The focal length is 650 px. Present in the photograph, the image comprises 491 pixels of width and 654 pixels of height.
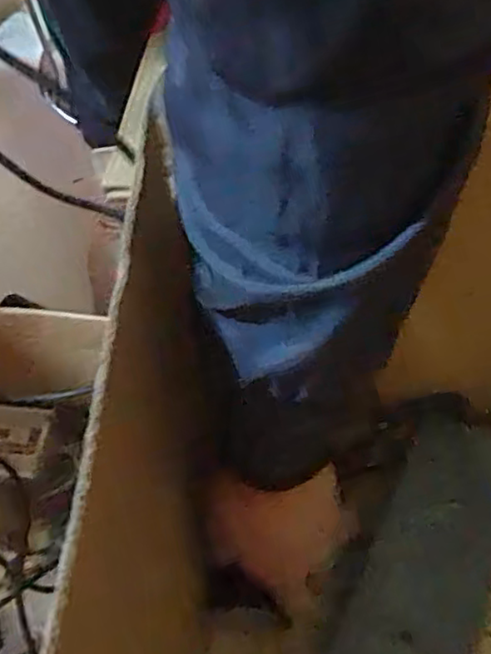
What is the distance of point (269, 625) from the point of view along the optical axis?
0.552 metres

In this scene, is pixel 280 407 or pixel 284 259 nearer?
pixel 284 259

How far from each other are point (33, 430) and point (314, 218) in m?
0.448

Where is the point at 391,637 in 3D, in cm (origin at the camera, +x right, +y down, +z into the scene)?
(10.6, 22.2, 48.8)

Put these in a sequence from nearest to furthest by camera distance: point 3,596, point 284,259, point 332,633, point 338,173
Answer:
point 338,173 → point 284,259 → point 332,633 → point 3,596

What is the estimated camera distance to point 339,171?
0.666 ft

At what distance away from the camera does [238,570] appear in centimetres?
51.2

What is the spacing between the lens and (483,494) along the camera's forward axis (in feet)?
1.706

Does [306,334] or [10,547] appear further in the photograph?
[10,547]

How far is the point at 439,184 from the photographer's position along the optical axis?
0.705ft

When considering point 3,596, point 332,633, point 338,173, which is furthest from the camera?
point 3,596

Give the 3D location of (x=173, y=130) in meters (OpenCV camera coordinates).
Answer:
(-0.028, -0.078, 0.250)

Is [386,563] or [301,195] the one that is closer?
[301,195]

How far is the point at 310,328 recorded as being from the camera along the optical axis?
9.51 inches

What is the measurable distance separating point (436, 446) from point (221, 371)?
19.1 cm

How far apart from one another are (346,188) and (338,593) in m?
0.385

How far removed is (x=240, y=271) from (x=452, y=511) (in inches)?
14.27

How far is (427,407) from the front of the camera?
555 millimetres

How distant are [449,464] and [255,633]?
0.678 ft

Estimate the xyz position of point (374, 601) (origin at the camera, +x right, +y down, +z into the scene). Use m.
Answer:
(0.097, 0.202, 0.503)

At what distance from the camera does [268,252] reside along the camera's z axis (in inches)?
9.16

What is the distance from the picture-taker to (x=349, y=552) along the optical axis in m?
0.526
